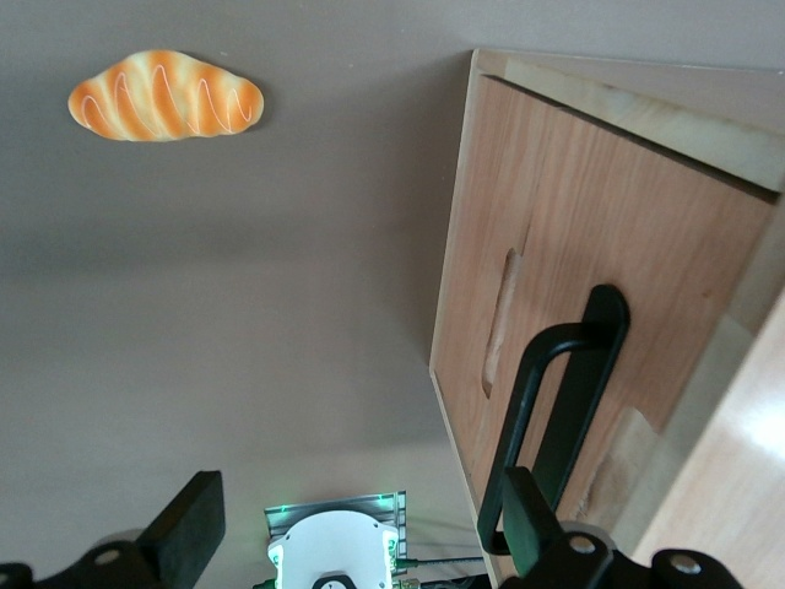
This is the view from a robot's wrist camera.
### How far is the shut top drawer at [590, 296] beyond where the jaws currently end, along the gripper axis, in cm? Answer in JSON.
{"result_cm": 6.5}

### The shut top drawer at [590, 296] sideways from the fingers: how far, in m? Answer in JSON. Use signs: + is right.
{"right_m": 0.103}

